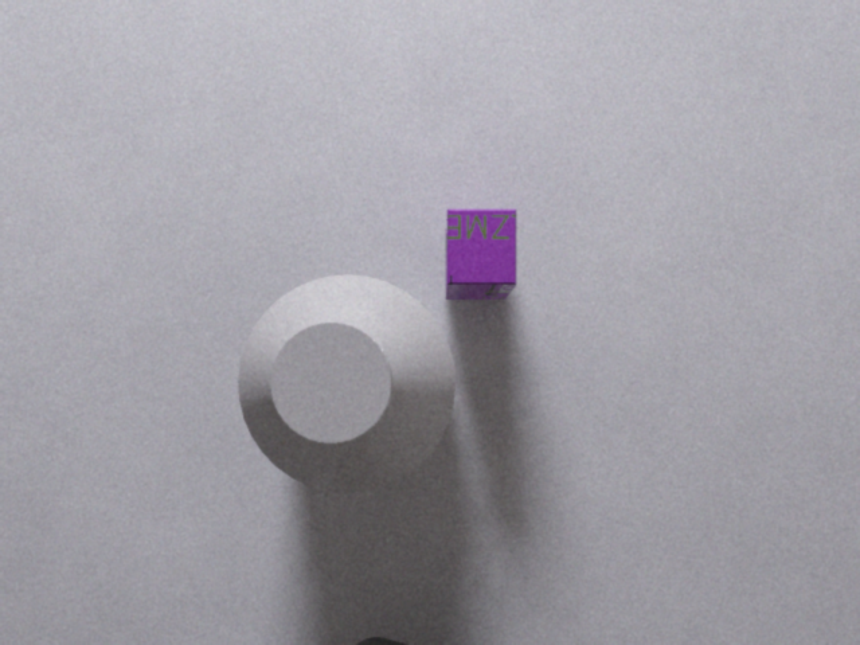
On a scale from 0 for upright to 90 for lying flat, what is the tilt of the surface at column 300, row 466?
About 32 deg.
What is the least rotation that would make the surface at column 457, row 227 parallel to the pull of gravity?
About 90 deg.
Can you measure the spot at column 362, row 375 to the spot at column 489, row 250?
About 10.8 cm.
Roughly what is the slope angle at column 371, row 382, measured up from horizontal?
About 0 deg.
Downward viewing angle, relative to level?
About 86 deg.
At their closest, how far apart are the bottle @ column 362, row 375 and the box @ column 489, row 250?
About 1.3 cm.
